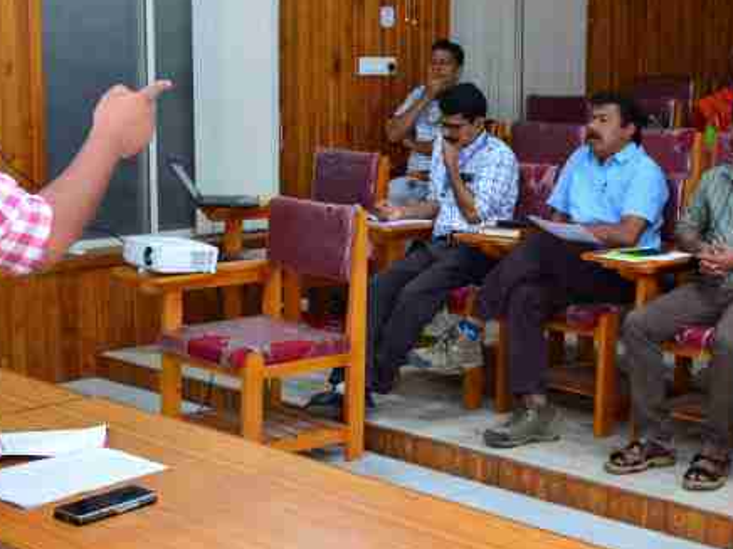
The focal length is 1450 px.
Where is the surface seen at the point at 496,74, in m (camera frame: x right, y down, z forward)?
(0.76, -1.17, 8.38)

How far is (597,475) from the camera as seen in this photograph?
170 inches

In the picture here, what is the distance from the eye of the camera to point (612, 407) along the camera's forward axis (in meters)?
4.85

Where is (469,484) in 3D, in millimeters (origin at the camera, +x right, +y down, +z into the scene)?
(327, 660, 4564)

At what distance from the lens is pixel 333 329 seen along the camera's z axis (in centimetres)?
514

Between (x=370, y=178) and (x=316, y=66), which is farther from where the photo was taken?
(x=316, y=66)

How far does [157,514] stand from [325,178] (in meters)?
3.79

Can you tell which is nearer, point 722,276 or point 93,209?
point 93,209

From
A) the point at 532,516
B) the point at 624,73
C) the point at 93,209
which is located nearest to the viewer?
the point at 93,209

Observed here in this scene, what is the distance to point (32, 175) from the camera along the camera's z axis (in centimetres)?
610

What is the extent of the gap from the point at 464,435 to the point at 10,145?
7.86ft

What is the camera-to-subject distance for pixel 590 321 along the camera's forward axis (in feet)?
15.6

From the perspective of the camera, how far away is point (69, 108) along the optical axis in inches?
254

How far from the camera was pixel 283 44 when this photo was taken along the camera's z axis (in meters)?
7.05

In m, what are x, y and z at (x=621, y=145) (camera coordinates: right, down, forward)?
(0.90, -0.46, 5.05)

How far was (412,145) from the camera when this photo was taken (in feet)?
23.4

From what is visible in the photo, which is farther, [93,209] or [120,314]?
[120,314]

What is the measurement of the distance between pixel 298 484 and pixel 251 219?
15.4ft

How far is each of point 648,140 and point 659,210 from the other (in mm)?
888

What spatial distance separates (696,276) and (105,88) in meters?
3.01

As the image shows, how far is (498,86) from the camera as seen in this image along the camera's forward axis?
8.41 metres

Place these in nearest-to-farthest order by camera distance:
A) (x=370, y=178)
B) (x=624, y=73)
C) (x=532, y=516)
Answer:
(x=532, y=516)
(x=370, y=178)
(x=624, y=73)

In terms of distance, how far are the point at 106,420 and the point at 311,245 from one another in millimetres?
2062
